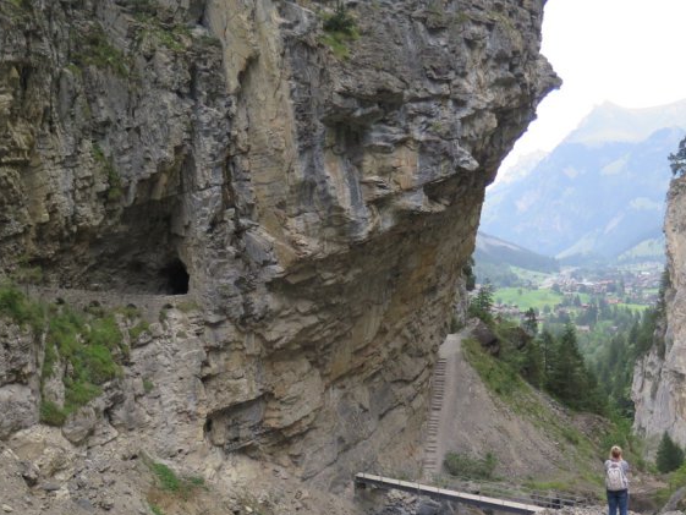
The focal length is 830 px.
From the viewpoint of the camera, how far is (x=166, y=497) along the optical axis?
2537cm

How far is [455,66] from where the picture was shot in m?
33.4

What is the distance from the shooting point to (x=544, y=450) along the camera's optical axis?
40573 mm

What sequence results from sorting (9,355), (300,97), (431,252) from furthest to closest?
(431,252) > (300,97) > (9,355)

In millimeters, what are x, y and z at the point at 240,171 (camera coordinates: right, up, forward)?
(-3748, 3120, 30545)

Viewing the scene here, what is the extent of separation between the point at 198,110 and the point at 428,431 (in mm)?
19494

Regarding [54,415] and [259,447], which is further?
[259,447]

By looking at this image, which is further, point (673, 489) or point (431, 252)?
point (431, 252)

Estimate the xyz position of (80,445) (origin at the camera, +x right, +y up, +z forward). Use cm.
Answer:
(-753, -541, 2380)

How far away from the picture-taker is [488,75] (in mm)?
34809

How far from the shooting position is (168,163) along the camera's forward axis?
2892cm

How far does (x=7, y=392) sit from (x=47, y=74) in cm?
956

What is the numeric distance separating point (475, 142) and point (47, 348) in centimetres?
1891

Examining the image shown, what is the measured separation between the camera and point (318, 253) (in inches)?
1211

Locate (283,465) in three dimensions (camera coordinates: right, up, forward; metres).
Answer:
(-2.31, -8.05, 31.89)

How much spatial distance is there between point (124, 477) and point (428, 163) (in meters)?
16.2

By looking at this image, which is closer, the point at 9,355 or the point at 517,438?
the point at 9,355

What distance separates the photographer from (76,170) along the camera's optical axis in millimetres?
26504

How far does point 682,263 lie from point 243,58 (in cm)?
3947

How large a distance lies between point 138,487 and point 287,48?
52.1 feet

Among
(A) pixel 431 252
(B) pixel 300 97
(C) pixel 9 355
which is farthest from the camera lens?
(A) pixel 431 252

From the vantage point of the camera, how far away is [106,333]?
88.1 ft

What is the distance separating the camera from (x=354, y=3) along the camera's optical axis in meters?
31.8
